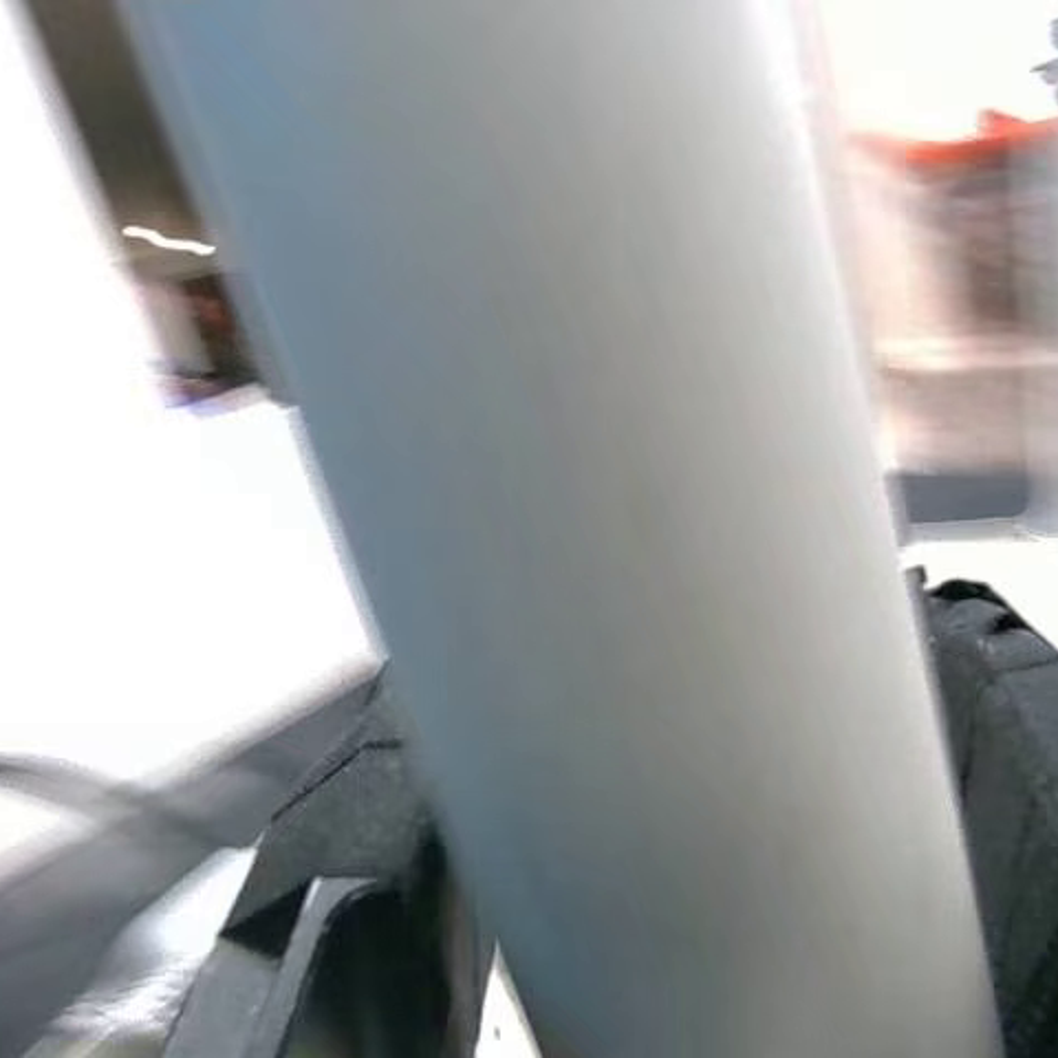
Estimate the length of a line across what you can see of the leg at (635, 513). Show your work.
Real size ≈ 3.5 cm
Edges: (360, 572), (875, 462)
Size in the image = √((875 − 360)² + (572 − 462)²) = 527 px
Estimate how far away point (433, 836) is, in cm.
6.5
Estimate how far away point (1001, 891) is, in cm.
6.8
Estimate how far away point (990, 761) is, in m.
0.071
